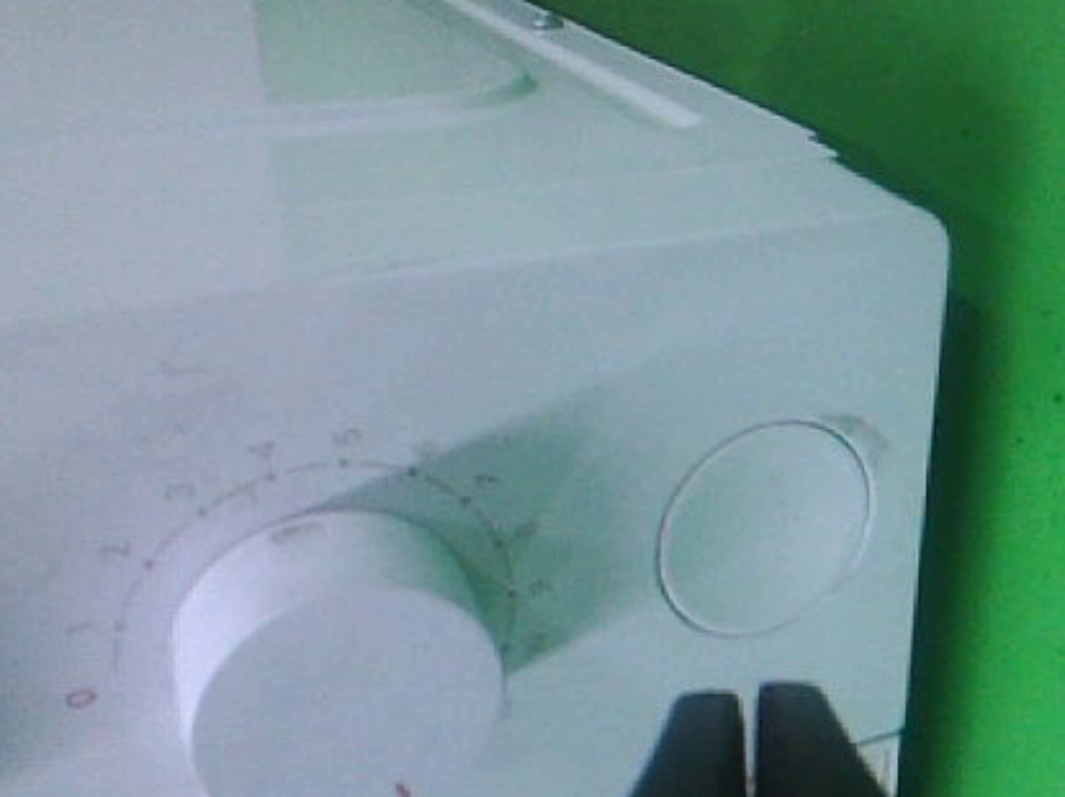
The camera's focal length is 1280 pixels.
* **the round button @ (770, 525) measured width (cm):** 3.4
